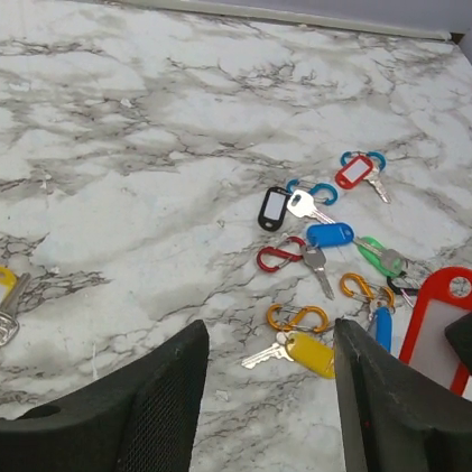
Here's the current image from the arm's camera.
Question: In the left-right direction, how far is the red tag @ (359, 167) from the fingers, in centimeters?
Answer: Something like 7.9 cm to the right.

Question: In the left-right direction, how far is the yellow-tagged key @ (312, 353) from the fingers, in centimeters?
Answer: Something like 2.3 cm to the right.

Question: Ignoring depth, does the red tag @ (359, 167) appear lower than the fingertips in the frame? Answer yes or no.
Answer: No.

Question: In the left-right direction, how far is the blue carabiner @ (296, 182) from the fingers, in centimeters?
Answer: Something like 1.3 cm to the right.

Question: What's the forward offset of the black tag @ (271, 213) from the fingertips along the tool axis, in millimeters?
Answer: Something like 212 mm.

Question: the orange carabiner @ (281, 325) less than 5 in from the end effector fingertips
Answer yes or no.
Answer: no

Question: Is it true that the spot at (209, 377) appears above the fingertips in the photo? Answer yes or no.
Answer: No.

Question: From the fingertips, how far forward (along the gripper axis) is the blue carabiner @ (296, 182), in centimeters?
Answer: 25.4 cm forward.

